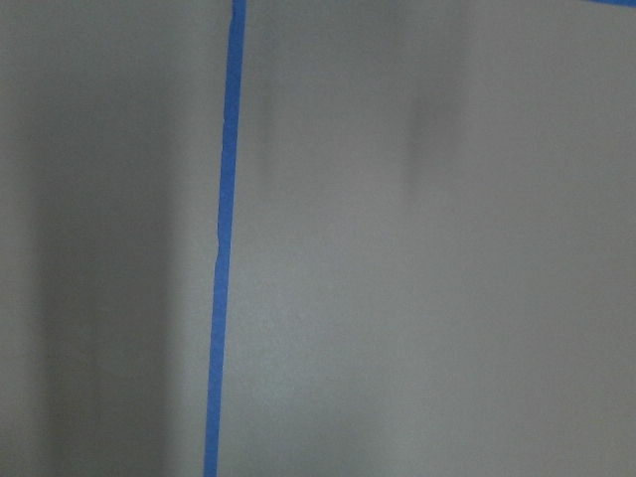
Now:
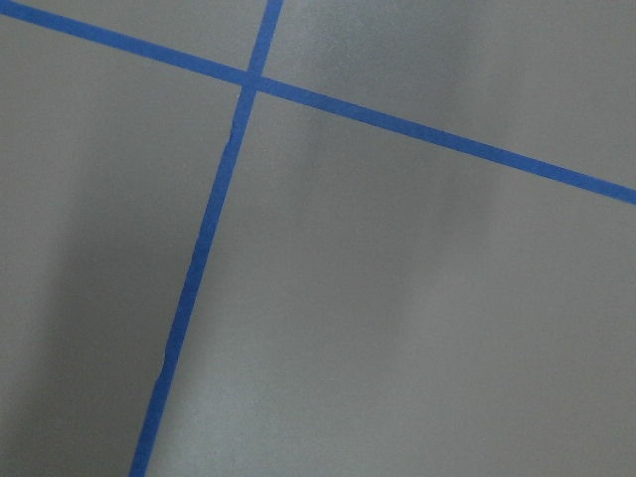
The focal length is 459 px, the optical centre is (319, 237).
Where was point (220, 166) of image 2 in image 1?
[229, 46]
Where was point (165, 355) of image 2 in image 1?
[218, 238]
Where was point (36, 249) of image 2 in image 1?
[76, 162]
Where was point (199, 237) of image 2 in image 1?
[224, 122]
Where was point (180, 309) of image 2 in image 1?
[222, 194]
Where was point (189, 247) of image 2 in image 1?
[217, 134]
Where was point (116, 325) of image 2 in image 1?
[168, 218]
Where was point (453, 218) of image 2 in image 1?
[469, 57]
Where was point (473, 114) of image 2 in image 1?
out of view
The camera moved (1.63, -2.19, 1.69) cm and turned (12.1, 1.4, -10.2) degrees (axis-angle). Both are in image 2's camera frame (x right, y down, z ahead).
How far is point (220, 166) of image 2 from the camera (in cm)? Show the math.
Same point in image 1: (229, 46)
Lens distortion: small
With the camera's turn undone = (229, 46) rotated by (-12.1, -1.4, 10.2) degrees = (248, 138)
Parallax in x = 248 - 220 = 28 px
Pixels from centre = 248 - 319 = -71 px
Depth = (focal length * move right - pixels from centre * move ahead) / parallax = (459 * 1.63 - (-71) * 1.69) / 28 = (748.17 - (-119.99)) / 28 = 868.16 / 28 = 31.0 cm
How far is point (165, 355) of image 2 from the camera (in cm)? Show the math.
Same point in image 1: (218, 238)
Lens distortion: small
With the camera's turn undone = (218, 238) rotated by (-12.1, -1.4, 10.2) degrees = (197, 317)
Parallax in y = 317 - 355 = -38 px
Pixels from centre = 317 - 237 = 80 px
Depth = (focal length * move down - pixels from centre * move ahead) / parallax = (459 * (-2.19) - 80 * 1.69) / (-38) = (-1005.21 - 135.2) / (-38) = -1140.41 / (-38) = 30.0 cm
